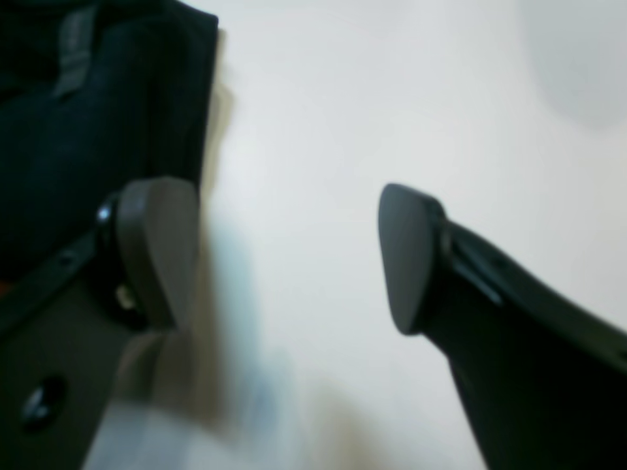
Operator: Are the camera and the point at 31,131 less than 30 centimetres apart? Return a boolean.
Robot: true
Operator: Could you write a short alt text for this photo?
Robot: Two dark gripper fingers over a pale surface, with dark fabric at the upper left.
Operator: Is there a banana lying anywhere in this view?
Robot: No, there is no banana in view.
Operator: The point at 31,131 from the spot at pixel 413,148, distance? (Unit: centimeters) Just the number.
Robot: 20.1
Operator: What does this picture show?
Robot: It shows a close view of a gripper's two dark, rounded-edged fingers held apart above a smooth whitish surface, with a piece of dark cloth on the left and soft shadows below.
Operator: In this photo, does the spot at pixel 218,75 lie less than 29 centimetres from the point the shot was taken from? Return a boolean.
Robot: true
